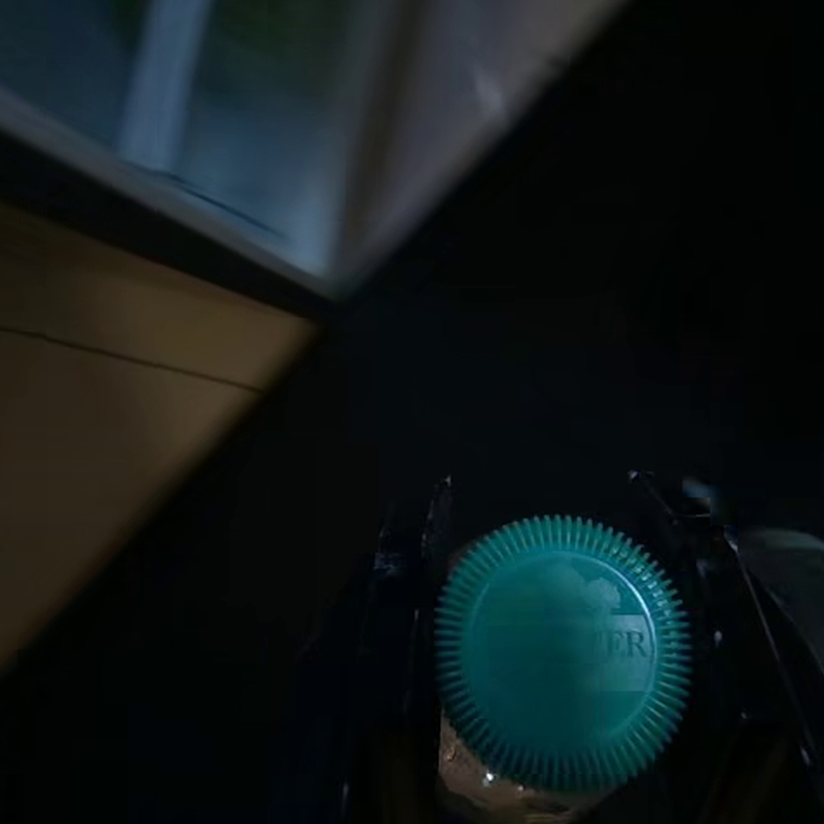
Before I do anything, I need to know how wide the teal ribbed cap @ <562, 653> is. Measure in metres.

0.027 m.

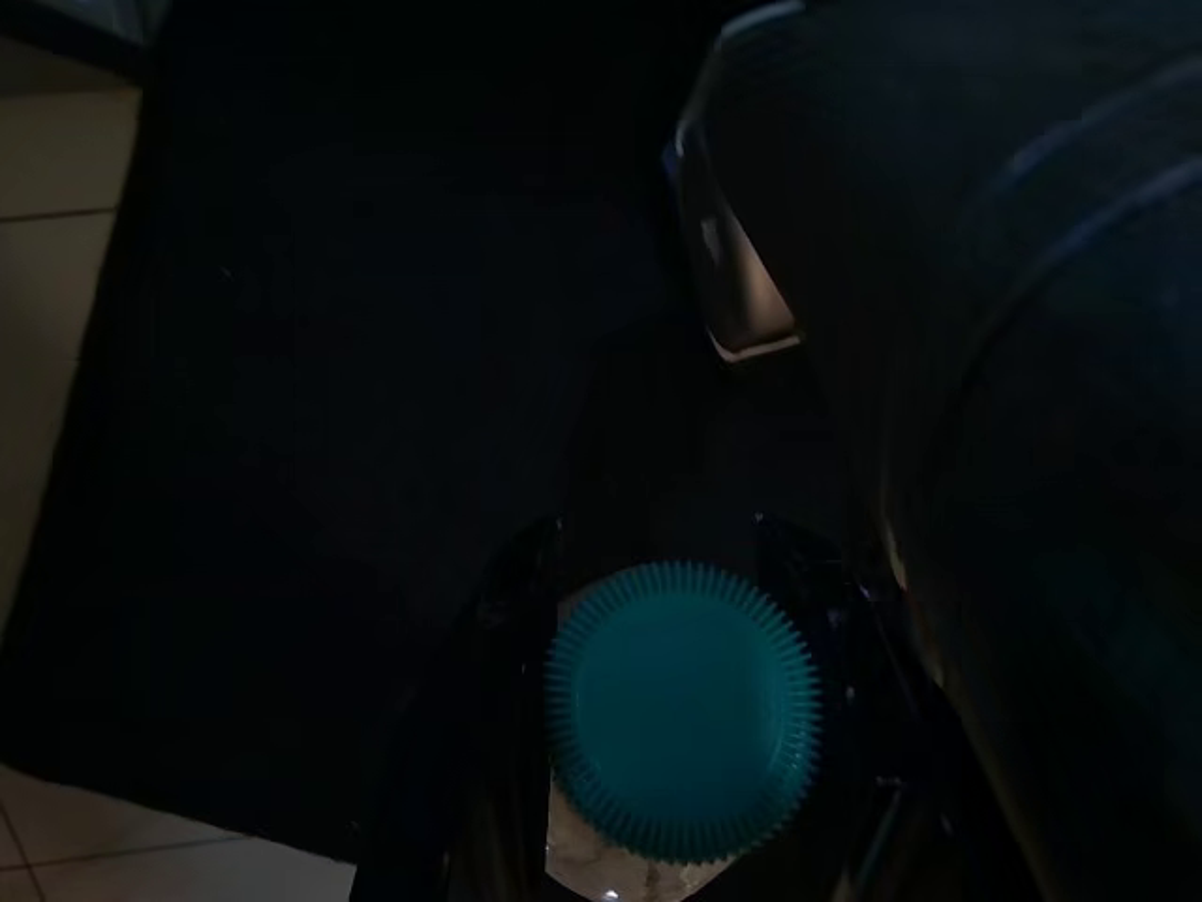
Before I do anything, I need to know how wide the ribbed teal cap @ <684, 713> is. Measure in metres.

0.028 m.

